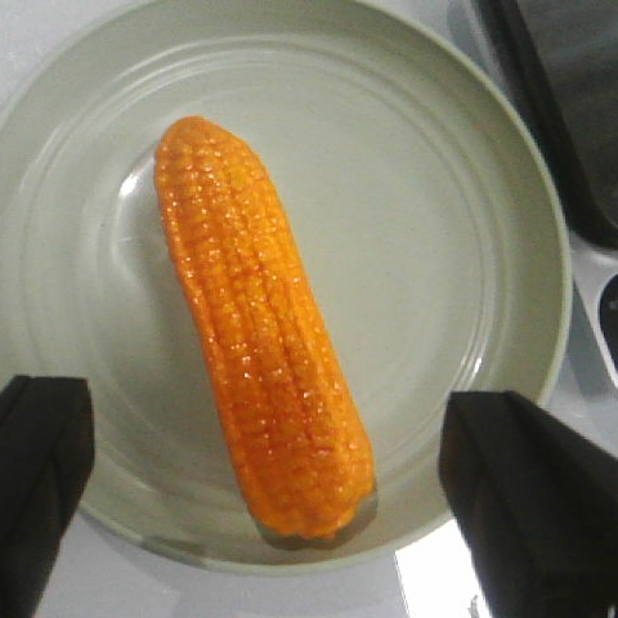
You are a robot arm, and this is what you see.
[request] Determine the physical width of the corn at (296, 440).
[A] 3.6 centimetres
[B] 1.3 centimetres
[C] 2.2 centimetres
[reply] [A] 3.6 centimetres
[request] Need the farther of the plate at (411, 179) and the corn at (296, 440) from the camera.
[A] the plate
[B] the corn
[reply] [A] the plate
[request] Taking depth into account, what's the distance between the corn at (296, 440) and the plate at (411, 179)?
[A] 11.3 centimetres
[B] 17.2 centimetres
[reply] [A] 11.3 centimetres
